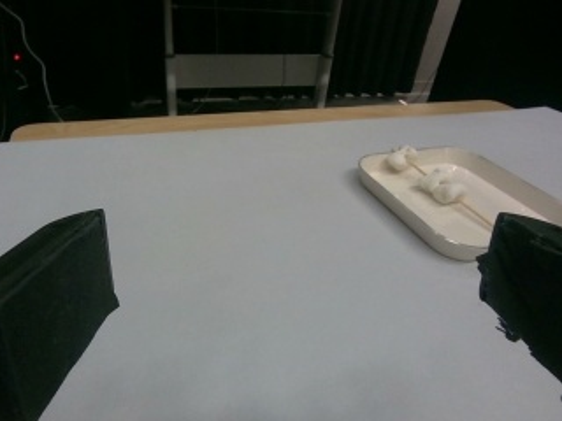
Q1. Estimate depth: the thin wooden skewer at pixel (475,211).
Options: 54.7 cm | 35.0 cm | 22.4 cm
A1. 35.0 cm

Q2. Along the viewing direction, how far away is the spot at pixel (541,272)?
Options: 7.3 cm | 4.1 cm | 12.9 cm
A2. 7.3 cm

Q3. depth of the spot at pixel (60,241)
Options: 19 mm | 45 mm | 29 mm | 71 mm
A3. 71 mm

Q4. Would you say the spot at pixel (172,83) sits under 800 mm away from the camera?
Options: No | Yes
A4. No

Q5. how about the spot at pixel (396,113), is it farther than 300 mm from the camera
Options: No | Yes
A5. Yes

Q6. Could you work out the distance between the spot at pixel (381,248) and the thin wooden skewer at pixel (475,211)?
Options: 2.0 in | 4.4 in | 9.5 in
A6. 4.4 in

